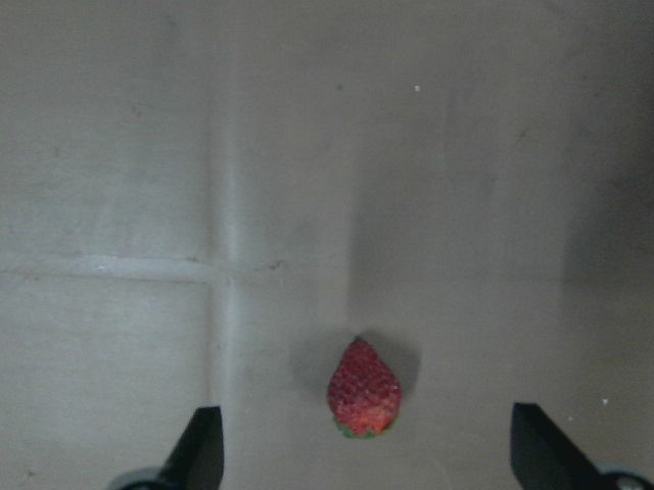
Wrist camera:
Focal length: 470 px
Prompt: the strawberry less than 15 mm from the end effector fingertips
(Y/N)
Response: N

